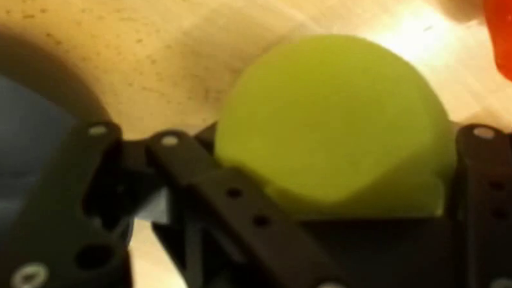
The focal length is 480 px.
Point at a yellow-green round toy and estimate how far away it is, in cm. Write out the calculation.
Location: (333, 116)
Edge pixels: (217, 127), (453, 127)
Span in pixels = 453 - 217 = 236 px
True span ~ 5.7 cm
Depth = focal length * true span / span in pixels = 480 * 5.7 / 236 = 11.6 cm
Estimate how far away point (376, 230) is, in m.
0.092
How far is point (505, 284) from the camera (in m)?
0.069
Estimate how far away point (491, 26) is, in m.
0.204
